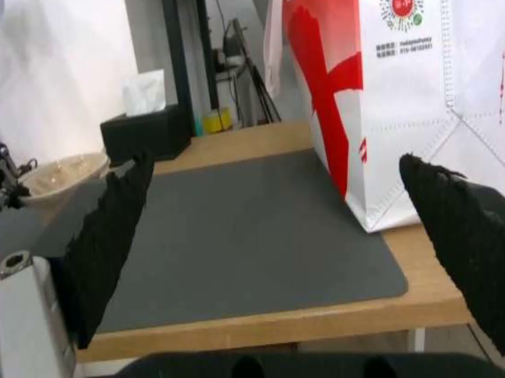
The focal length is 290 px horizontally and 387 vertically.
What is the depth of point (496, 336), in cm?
8.3
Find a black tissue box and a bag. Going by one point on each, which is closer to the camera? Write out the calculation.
Black tissue box: pixel (161, 132), depth ≈ 75.4 cm
Bag: pixel (414, 38), depth ≈ 31.4 cm
Comparison: 31.4 < 75.4
Answer: bag
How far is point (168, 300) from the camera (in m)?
0.335
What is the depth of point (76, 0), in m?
0.877
